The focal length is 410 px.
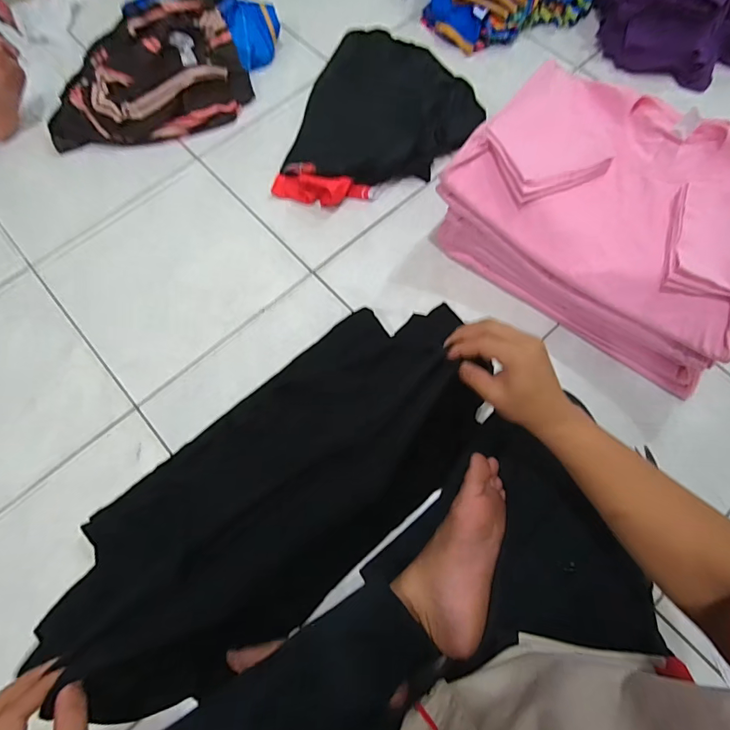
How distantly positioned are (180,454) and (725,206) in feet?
3.051

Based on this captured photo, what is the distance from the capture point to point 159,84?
0.998 m

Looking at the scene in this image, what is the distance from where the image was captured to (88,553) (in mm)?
652

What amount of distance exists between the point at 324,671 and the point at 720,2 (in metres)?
1.460

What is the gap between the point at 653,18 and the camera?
3.001 feet

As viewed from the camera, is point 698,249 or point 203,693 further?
point 698,249

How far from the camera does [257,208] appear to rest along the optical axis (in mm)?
910

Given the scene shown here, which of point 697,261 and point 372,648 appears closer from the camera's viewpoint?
point 372,648

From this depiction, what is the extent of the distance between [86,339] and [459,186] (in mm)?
734

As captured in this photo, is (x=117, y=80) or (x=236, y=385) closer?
(x=236, y=385)

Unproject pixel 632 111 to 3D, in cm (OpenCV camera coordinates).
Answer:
(46.1, -43.2, 69.8)

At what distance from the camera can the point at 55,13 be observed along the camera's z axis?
1239mm

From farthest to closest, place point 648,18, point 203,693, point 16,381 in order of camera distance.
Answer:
point 648,18 → point 16,381 → point 203,693

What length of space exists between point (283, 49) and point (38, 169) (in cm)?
64.1

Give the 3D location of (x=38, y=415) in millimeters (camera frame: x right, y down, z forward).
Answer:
(-577, 94, 777)

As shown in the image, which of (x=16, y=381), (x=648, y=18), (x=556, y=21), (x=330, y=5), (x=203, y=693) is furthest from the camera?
(x=330, y=5)

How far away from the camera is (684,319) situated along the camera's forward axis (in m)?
0.578

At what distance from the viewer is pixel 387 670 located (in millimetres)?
504

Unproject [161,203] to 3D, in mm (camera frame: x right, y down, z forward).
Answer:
(-430, -341, 943)

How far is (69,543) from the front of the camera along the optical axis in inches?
26.28

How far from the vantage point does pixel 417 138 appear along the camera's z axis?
0.884 metres

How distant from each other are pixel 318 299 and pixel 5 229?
0.695m

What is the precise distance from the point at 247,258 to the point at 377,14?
801 mm
